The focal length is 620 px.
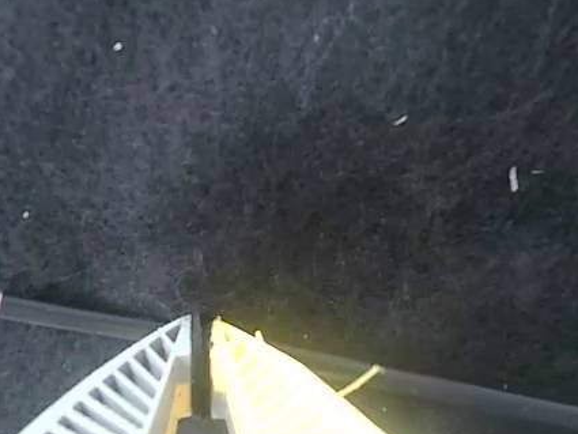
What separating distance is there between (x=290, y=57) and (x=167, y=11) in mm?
20

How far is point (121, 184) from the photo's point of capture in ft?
0.337

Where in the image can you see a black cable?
[456,397]

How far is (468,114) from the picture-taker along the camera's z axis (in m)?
0.101

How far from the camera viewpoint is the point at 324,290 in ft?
0.353

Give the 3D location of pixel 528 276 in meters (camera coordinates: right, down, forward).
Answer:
(0.041, 0.010, 0.108)

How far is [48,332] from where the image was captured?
0.109 metres

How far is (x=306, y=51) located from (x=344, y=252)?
3.4 cm

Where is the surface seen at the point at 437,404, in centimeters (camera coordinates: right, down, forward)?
(2.7, 3.5, 11.4)

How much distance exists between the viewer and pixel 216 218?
10.4 cm

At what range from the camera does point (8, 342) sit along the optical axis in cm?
11.0

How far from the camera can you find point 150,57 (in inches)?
3.84

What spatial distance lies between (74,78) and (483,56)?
2.52 inches

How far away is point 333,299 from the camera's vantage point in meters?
0.108
